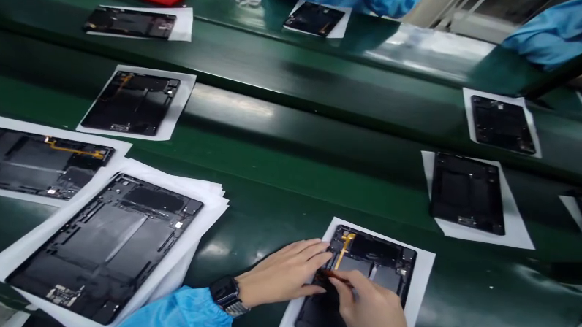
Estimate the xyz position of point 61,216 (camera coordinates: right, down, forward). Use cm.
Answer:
(-32.4, 9.3, 25.6)

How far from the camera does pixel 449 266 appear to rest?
1.412 feet

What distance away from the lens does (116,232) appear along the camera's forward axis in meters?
0.270

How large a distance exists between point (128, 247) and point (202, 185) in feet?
0.551

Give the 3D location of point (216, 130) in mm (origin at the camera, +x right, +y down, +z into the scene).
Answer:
(-167, -96, 513)

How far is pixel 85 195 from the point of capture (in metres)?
0.288

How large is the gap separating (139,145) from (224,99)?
0.253 m

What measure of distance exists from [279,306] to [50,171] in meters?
0.510

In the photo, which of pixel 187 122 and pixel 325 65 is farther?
pixel 325 65

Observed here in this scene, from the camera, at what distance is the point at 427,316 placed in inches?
14.06

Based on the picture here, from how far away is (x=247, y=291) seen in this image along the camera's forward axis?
255 millimetres

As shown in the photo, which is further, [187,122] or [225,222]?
[187,122]

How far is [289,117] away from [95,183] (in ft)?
1.462

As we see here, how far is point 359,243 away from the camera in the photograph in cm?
41.1

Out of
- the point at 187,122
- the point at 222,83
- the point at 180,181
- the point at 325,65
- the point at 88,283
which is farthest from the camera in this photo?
the point at 325,65

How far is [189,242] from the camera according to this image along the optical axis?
28.5cm

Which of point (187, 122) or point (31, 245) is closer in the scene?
point (31, 245)

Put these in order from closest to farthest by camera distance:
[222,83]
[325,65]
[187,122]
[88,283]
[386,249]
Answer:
[88,283], [386,249], [187,122], [222,83], [325,65]

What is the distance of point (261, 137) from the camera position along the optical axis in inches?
20.70

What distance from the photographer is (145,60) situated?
1.968 feet

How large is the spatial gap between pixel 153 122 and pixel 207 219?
338 mm

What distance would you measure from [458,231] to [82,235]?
0.667 meters

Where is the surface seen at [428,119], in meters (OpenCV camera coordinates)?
(0.344, -0.140, 0.710)
